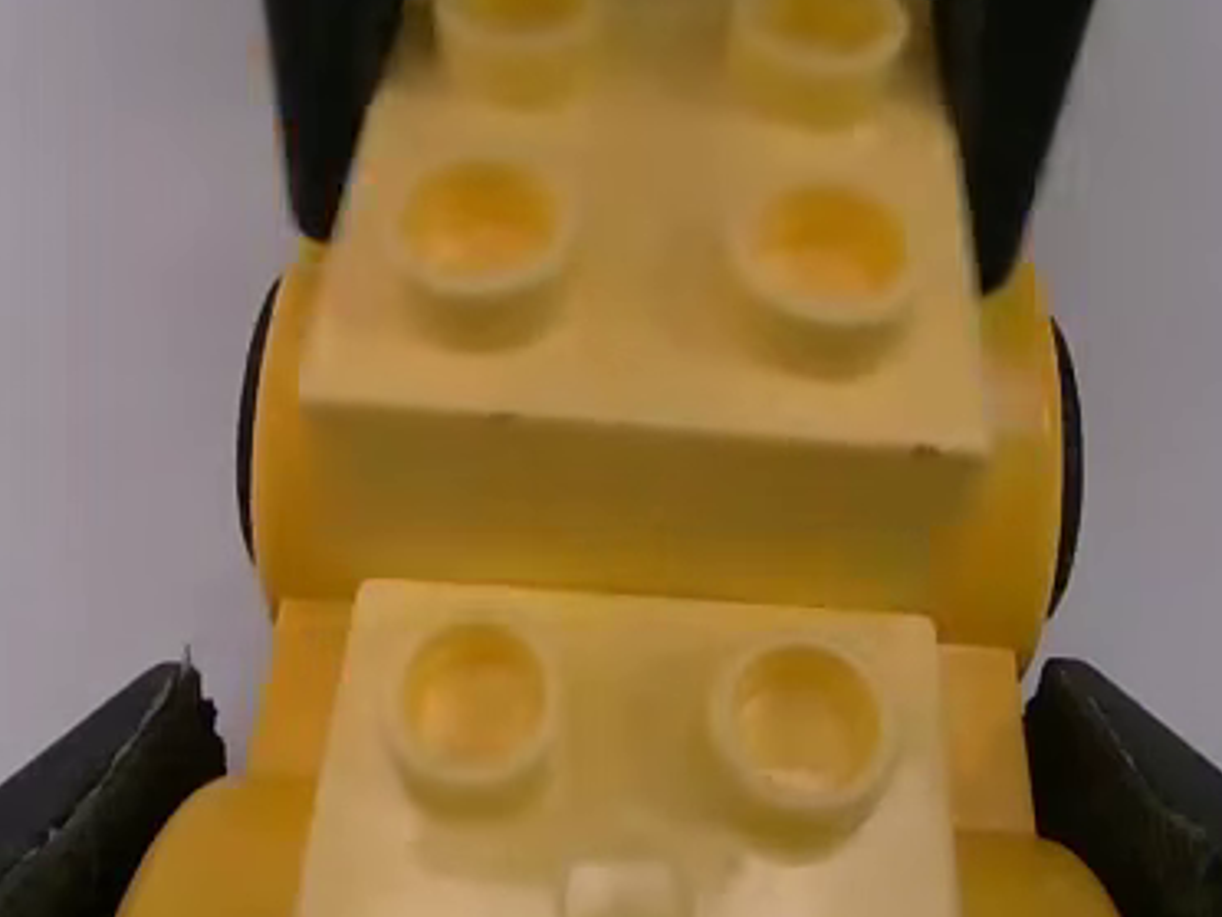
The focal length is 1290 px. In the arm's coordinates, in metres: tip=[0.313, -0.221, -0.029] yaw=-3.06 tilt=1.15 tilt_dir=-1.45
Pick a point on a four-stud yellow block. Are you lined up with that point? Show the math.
Four-stud yellow block: at (635, 823)
Going straight down, the gripper lands at: (596, 741)
Error right in the image ≈ 0.004 m
Error up in the image ≈ -0.013 m
Image right, in the arm's axes = (cos(yaw), sin(yaw)) = (cos(-3.06), sin(-3.06)) = (-0.997, -0.082)
Image up, in the arm's axes = (-sin(yaw), cos(yaw)) = (0.082, -0.997)
Move = error right · image right + error up · image up = 0.004 · (-0.997, -0.082) + (-0.013) · (0.082, -0.997) = (-0.005, 0.013) m
New position = tip + move = (0.313, -0.221) + (-0.005, 0.013) = (0.308, -0.208) m
Distance to move = √((-0.005)² + 0.013²) = 0.014 m
Lined up (within 0.02 m)? 0.014 < 0.02, so yes
